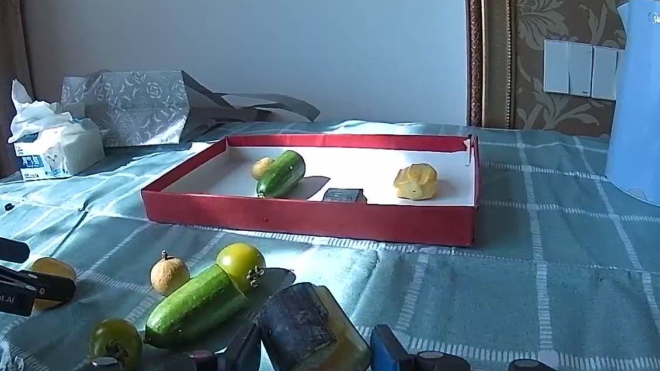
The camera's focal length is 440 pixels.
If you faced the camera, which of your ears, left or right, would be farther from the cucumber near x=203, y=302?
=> Left.
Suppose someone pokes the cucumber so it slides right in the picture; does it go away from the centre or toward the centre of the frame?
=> Toward the centre.
